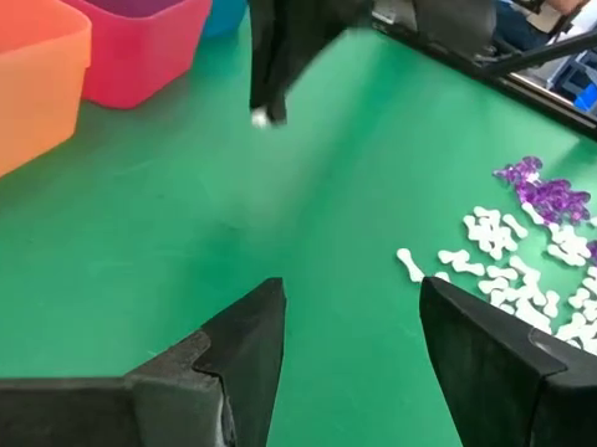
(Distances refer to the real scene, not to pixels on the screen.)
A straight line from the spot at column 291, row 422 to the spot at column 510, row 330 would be 129mm long.
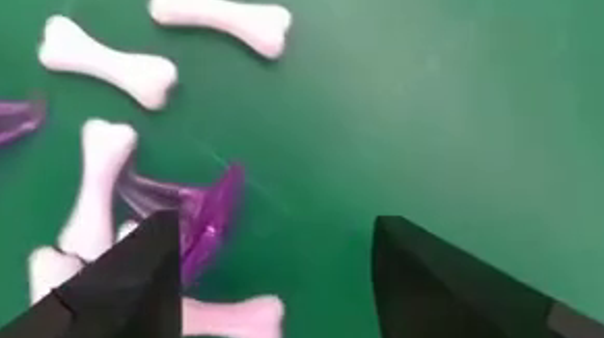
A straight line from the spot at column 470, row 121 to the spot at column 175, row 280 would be 62mm long.
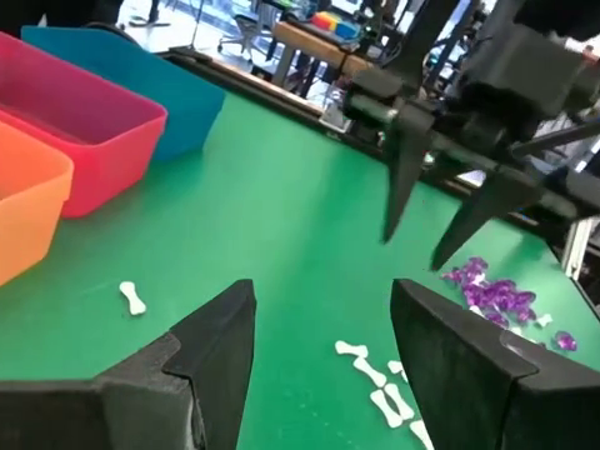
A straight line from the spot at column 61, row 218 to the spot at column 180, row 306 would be 120mm long.
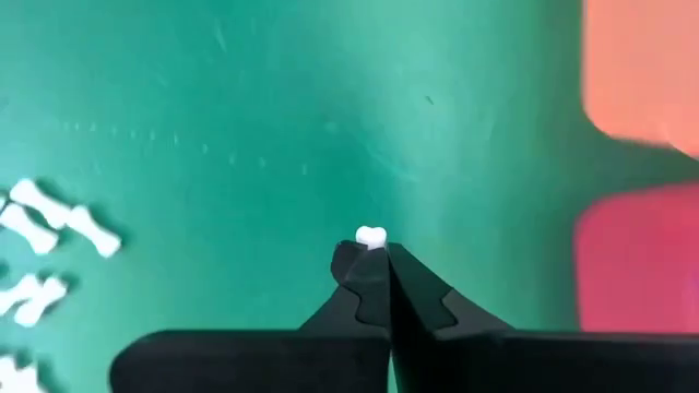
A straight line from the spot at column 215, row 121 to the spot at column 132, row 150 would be 42mm long.
